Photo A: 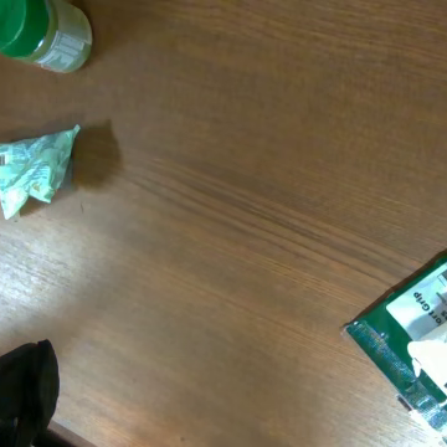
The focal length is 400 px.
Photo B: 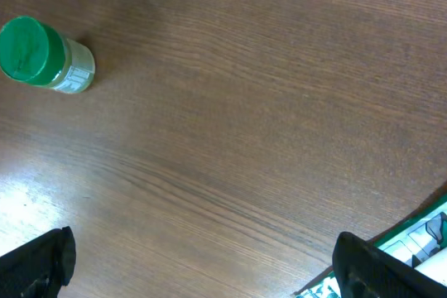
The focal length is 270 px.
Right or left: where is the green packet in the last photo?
right

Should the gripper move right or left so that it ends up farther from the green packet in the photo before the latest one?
right

